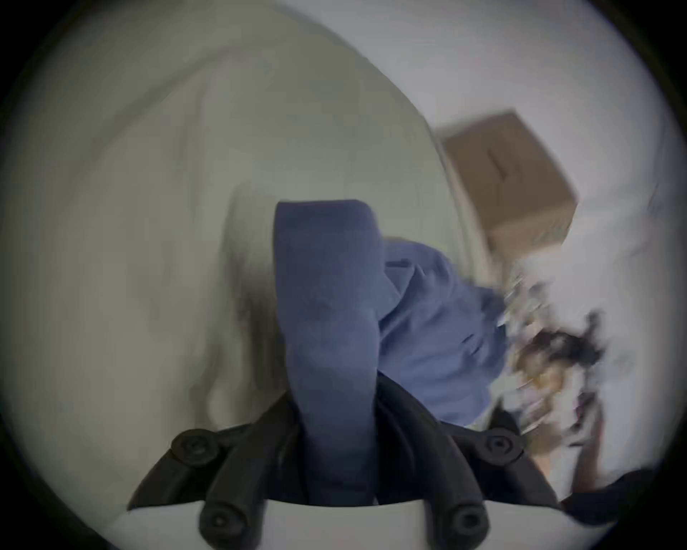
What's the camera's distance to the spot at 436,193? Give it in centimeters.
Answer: 31.5 centimeters, roughly.
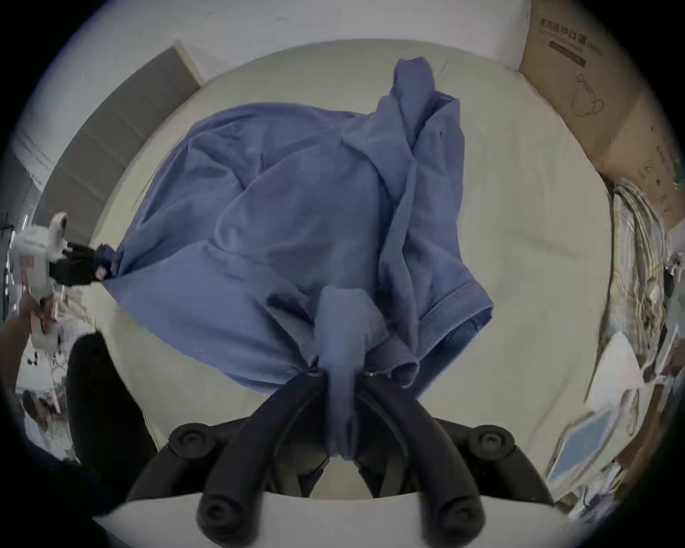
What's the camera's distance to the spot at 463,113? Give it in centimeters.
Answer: 19.3 centimeters, roughly.
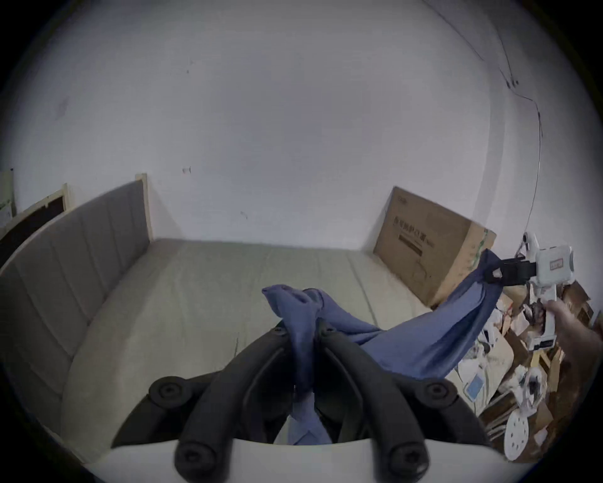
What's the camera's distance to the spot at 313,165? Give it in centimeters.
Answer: 89.8 centimeters, roughly.
